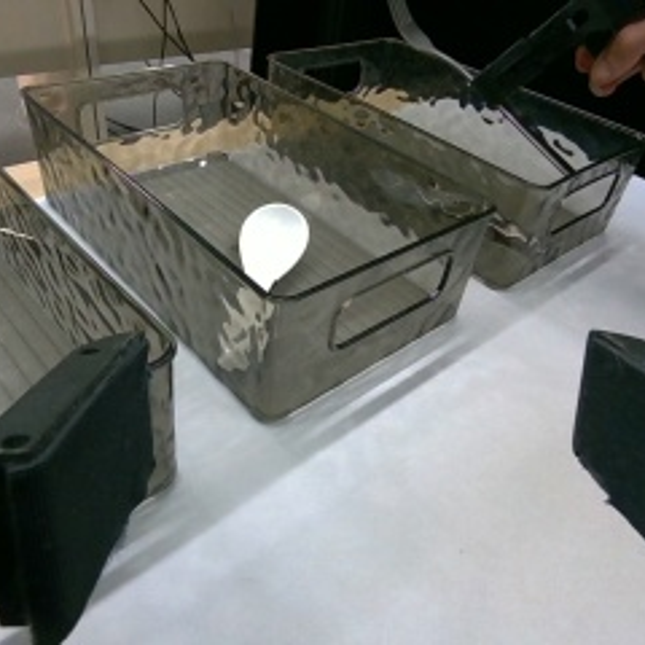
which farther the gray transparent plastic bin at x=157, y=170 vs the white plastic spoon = The gray transparent plastic bin.
